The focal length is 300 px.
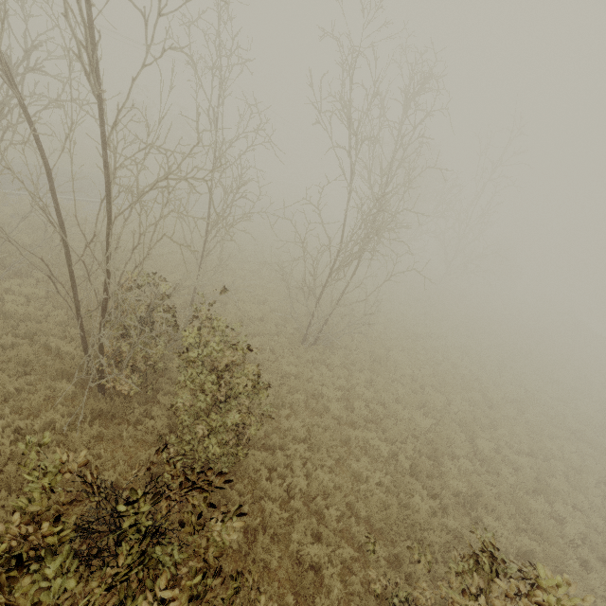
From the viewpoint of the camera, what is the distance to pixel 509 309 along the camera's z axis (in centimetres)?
3444

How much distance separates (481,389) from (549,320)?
30.1m

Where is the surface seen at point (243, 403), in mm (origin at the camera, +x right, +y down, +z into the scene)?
(-1044, 1780, 5348)

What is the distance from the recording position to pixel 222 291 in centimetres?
716

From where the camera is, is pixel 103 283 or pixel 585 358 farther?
pixel 585 358

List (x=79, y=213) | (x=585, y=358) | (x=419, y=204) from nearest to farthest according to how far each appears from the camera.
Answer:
1. (x=79, y=213)
2. (x=585, y=358)
3. (x=419, y=204)

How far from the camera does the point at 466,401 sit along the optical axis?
13703 mm

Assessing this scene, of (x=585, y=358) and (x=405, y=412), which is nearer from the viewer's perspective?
(x=405, y=412)

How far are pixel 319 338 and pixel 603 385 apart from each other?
22.5 metres

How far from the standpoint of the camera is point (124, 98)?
109 ft

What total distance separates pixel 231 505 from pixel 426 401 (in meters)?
8.91

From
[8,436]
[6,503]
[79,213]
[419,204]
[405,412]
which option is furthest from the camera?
[419,204]

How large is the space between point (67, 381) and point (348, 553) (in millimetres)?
8155

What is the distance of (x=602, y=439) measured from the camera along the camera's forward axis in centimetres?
1468

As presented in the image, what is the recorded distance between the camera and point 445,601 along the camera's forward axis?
20.2ft

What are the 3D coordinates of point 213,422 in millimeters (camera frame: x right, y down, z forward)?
(-1489, 1994, 5043)

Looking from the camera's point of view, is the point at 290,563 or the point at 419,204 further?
the point at 419,204

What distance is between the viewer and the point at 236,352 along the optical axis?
21.1 feet

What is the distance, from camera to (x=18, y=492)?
5.68 m

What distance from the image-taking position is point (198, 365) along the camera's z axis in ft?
17.8

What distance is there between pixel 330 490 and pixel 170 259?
1312cm
